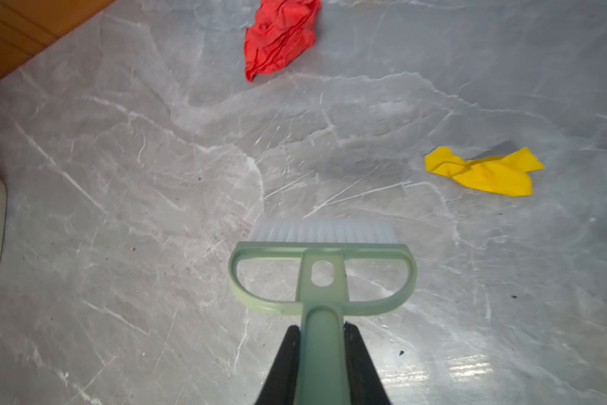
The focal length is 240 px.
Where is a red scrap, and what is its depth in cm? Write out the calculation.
Location: (280, 35)
Edges: (245, 40), (315, 40)
Apparent size = 315 − 245 = 70 px
Actual size ≈ 7.8 cm
Distance = focal length × actual size ÷ apparent size = 240 × 7.8 ÷ 70 = 26.7 cm
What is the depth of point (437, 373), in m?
0.201
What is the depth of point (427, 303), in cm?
20.9
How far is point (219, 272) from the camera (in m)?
0.269
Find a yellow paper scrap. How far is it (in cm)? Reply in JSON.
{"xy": [498, 175], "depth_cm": 19.6}
